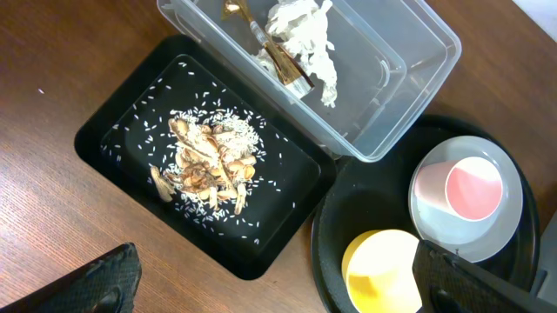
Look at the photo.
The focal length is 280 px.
The pink cup near <470, 186> sideways from the fingers: how far? Reply in plain English. -> The sideways correction needed to align the end effector with the pink cup near <470, 186> is 9.0 inches to the right.
Is the black tray near <114, 130> on the left or right of the gripper as seen in the photo? Reply in plain English. -> To grasp the black tray near <114, 130>, the jaws have to slide left.
19 inches forward along the gripper axis — would that still leave it short of the yellow bowl near <383, 269>? -> no
How far are the tips of the gripper jaws from the tissue near <300, 30>? Reply in plain English. -> The distance separating the tissue near <300, 30> from the fingertips is 13.0 inches.
Based on this wrist cam shot, is the yellow bowl near <383, 269> left of where the TCP is now? -> no
How far forward must the end effector still travel before its fingertips draw even with the pink cup near <470, 186>? Reply in plain English. -> Along the tool axis, the pink cup near <470, 186> sits beyond the tool tip by 8.5 inches.
Along the gripper's pointing direction, how far is the fingertip plane from the black tray near <114, 130>? Reply in plain English. -> The along-axis distance from the fingertips to the black tray near <114, 130> works out to 10.2 inches.
